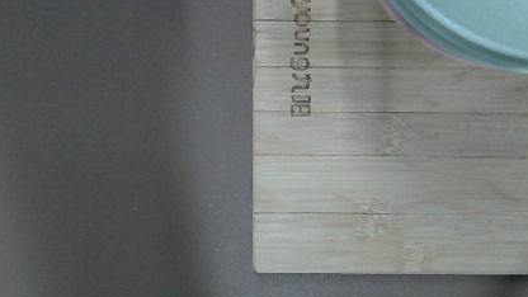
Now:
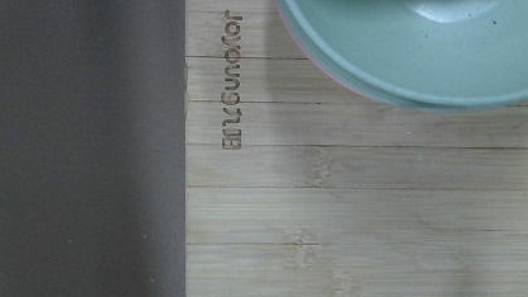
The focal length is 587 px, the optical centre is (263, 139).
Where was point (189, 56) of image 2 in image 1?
[257, 20]
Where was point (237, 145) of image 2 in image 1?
[307, 112]
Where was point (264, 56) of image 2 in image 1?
[335, 19]
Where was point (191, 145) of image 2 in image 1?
[258, 112]
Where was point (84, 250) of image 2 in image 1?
[149, 219]
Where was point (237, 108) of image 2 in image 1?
[307, 74]
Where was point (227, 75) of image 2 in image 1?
[297, 39]
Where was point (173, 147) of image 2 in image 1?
[238, 115]
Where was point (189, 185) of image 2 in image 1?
[257, 154]
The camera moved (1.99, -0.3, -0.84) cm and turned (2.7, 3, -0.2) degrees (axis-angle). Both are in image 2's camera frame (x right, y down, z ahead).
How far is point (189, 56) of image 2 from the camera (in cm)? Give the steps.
In image 1: (257, 20)
Lens distortion: small
Corrected for the turn = (257, 20) rotated by (-2.7, -3, 0.2) degrees = (227, 48)
Parallax in x = 227 - 189 = 38 px
Pixels from centre = 227 - 263 = -36 px
Depth = (focal length * move right - pixels from centre * move ahead) / parallax = (587 * 1.99 - (-36) * (-0.84)) / 38 = (1168.13 - 30.24) / 38 = 1137.89 / 38 = 29.9 cm
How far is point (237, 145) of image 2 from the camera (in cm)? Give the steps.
In image 1: (307, 112)
Lens distortion: small
Corrected for the turn = (307, 112) rotated by (-2.7, -3, 0.2) degrees = (276, 140)
Parallax in x = 276 - 237 = 39 px
Pixels from centre = 276 - 263 = 13 px
Depth = (focal length * move right - pixels from centre * move ahead) / parallax = (587 * 1.99 - 13 * (-0.84)) / 39 = (1168.13 - (-10.92)) / 39 = 1179.05 / 39 = 30.2 cm
